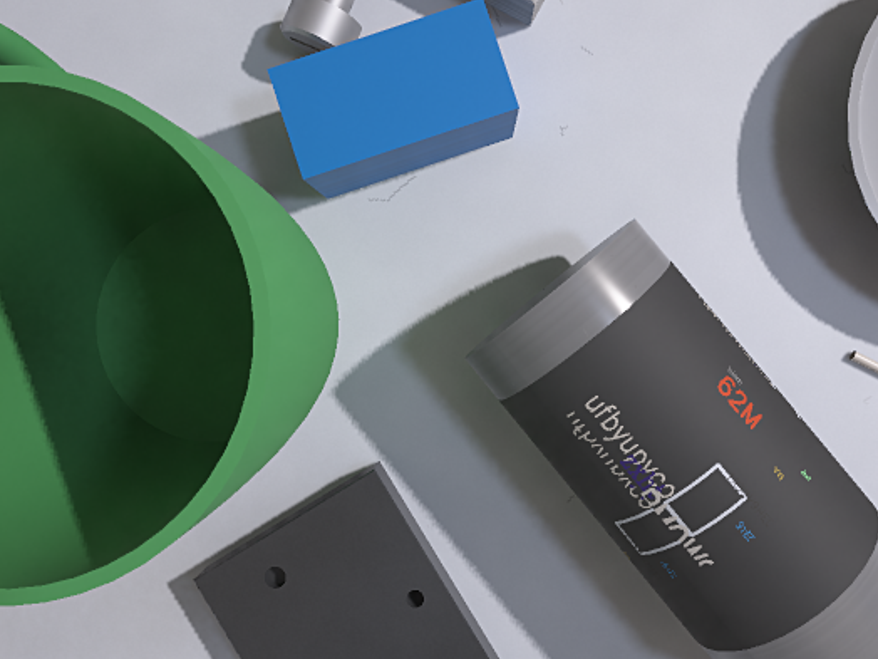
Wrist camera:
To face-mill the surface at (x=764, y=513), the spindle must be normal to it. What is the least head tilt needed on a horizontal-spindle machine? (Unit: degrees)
85°
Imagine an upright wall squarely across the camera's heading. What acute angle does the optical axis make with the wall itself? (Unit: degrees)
3°
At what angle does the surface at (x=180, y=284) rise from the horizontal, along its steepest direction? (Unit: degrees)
0°
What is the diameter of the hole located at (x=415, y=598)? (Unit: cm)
0.5 cm
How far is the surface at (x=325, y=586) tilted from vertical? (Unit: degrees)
90°
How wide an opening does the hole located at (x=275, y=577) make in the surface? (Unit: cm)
0.7 cm
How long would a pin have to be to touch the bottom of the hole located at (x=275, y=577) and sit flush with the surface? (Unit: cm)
0.5 cm
